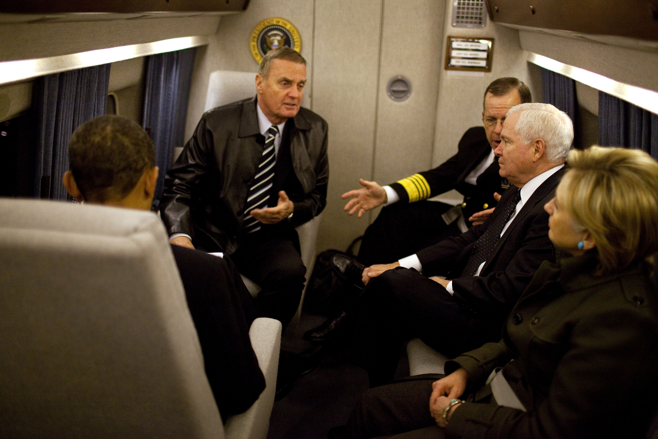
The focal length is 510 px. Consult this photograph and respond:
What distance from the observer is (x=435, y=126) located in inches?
159

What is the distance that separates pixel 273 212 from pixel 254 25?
184cm

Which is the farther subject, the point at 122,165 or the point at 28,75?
the point at 28,75

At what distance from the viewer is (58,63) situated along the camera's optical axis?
6.95 feet

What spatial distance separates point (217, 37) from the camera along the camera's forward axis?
3.99 m

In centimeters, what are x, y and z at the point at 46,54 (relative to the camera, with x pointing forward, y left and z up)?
(196, 109, 63)

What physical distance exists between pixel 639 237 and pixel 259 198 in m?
2.17

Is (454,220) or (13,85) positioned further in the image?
(454,220)

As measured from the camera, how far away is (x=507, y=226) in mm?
2262

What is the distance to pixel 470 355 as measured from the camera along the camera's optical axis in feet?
5.68

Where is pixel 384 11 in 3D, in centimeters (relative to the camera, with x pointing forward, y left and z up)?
(392, -43, 159)

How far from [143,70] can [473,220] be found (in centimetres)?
238

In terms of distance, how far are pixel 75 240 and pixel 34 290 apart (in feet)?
0.54

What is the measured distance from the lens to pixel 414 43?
396cm

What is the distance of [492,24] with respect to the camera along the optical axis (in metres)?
3.76

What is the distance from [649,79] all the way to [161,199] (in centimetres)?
241

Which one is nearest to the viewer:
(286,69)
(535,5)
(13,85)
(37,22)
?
(37,22)

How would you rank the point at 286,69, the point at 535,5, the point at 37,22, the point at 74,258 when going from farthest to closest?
the point at 286,69, the point at 535,5, the point at 37,22, the point at 74,258

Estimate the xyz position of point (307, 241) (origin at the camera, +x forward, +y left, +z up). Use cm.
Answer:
(316, 13, -13)

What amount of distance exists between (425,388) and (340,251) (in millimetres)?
1840

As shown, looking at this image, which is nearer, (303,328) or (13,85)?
(13,85)

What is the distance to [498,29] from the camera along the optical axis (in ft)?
12.3

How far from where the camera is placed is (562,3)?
2115 millimetres
